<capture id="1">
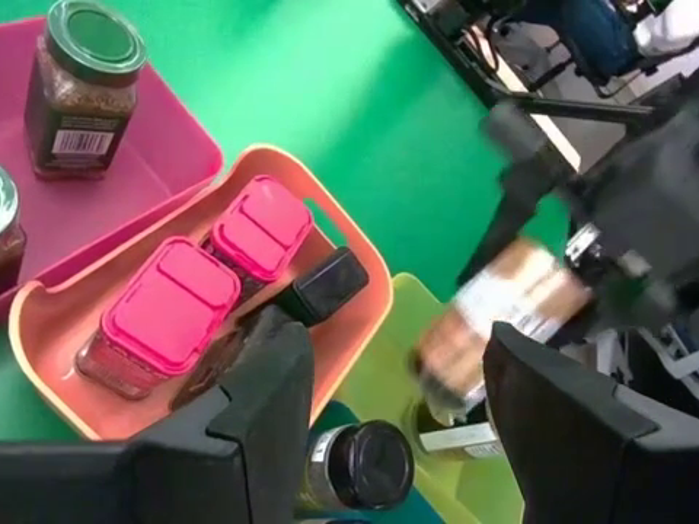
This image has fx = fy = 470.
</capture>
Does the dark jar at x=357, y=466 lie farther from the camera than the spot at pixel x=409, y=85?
No

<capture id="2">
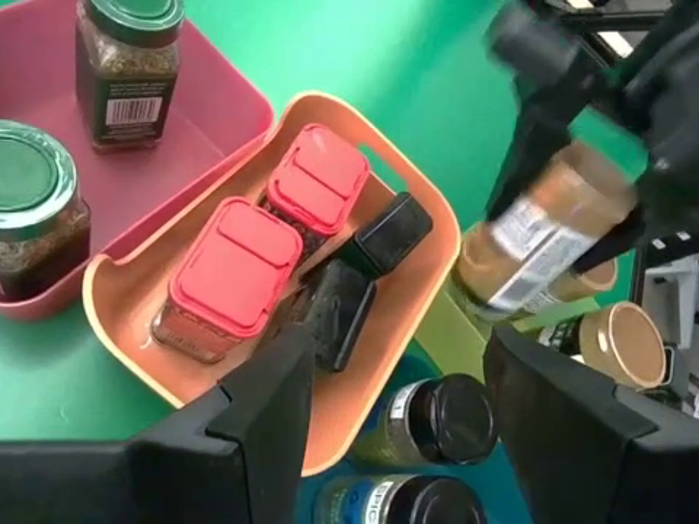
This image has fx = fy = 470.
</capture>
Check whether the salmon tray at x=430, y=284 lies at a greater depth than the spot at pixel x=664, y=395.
No

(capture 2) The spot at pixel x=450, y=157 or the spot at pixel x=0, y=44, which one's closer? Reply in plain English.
Weighing the spot at pixel x=0, y=44 against the spot at pixel x=450, y=157 for camera distance, the nearer is the spot at pixel x=0, y=44.

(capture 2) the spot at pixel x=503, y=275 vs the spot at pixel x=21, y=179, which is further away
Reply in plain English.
In terms of distance to the camera, between the spot at pixel x=503, y=275 and the spot at pixel x=21, y=179 the larger belongs to the spot at pixel x=503, y=275.

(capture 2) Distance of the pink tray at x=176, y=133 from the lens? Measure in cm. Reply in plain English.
The camera's distance to the pink tray at x=176, y=133 comes out to 32.8 centimeters.

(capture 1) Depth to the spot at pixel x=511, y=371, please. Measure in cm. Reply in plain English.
Measured from the camera, the spot at pixel x=511, y=371 is 8.7 centimeters away.

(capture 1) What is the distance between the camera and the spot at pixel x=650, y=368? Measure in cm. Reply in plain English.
The distance between the lens and the spot at pixel x=650, y=368 is 233.7 centimeters.

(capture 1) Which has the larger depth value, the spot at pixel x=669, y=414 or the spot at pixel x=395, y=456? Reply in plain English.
Ranking the spot at pixel x=669, y=414 and the spot at pixel x=395, y=456 by depth, the farther comes out as the spot at pixel x=395, y=456.

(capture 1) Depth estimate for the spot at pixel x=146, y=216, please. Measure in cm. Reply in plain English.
Along the camera's viewing axis, the spot at pixel x=146, y=216 is 26.2 centimeters out.

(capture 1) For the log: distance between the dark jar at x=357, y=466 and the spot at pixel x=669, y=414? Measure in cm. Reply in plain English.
distance from the dark jar at x=357, y=466 to the spot at pixel x=669, y=414 is roughly 18.9 centimeters

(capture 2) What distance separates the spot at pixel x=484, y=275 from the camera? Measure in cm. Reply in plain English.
The camera is separated from the spot at pixel x=484, y=275 by 29.2 centimeters.

